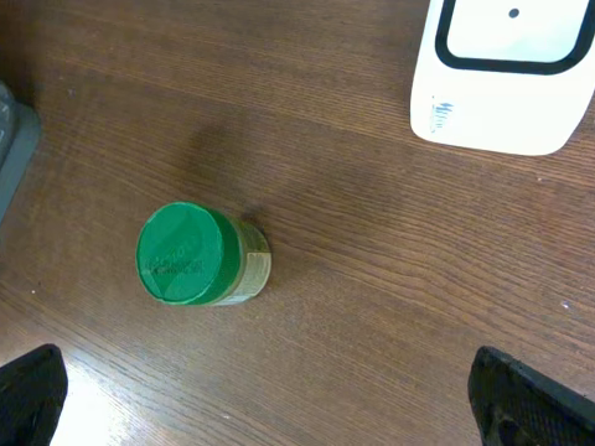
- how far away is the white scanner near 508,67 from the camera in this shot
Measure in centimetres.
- 22.7 centimetres
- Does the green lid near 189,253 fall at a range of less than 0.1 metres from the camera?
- No
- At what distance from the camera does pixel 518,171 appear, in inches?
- 10.9 inches
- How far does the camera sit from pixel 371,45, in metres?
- 0.325 metres
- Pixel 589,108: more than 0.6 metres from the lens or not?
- No
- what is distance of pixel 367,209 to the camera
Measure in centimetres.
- 30.3 centimetres
